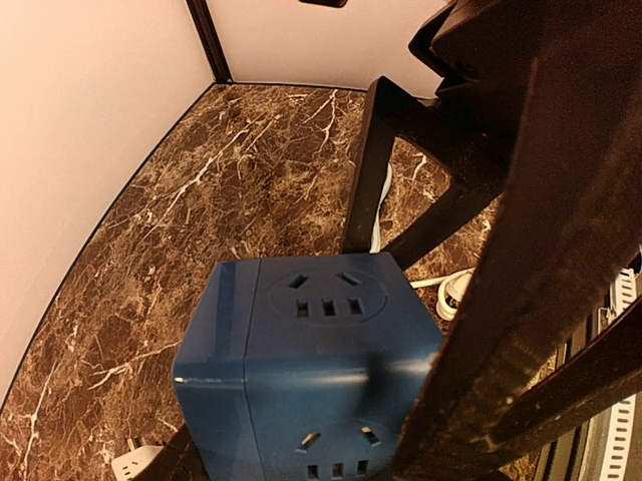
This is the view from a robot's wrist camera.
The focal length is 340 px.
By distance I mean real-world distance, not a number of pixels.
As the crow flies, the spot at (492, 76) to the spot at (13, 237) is 60.2 centimetres.
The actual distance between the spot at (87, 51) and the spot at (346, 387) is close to 63.5 centimetres.
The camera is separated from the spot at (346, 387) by 6.3 centimetres.
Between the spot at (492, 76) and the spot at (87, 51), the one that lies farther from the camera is the spot at (87, 51).
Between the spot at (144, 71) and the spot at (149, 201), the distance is 27.2 centimetres.
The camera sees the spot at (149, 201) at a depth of 53.3 centimetres.
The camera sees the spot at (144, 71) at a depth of 56.1 centimetres.
